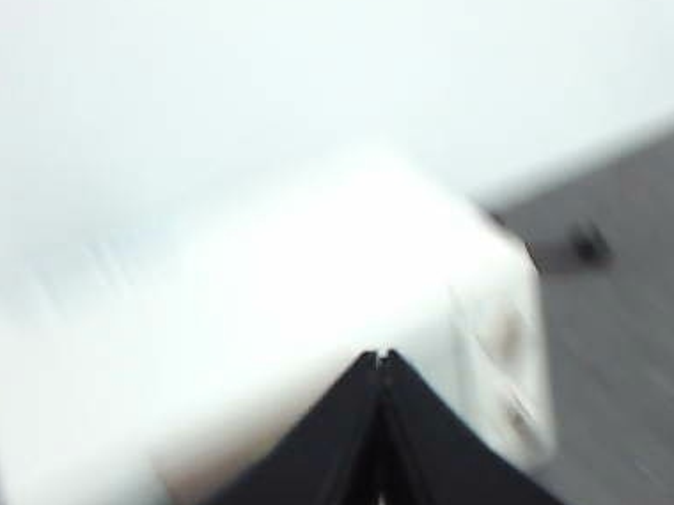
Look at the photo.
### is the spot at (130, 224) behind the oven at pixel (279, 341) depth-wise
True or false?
true

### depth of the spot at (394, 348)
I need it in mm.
528

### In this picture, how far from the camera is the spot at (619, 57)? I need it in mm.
997

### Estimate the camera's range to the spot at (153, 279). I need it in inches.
23.7

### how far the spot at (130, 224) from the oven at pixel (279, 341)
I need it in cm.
35.1

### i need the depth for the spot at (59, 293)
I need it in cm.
60.8

